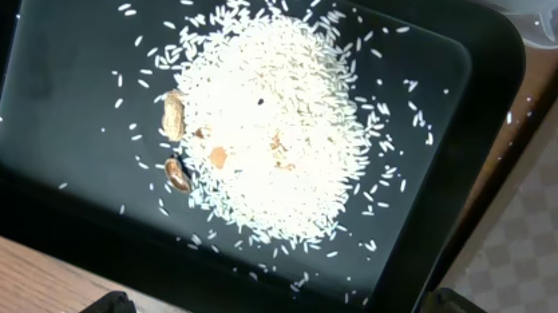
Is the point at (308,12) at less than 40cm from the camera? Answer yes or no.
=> yes
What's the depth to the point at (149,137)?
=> 25.2cm
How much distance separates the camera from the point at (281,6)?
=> 23.2cm
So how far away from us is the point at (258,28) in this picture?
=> 23.5cm
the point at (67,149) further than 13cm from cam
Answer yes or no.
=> yes
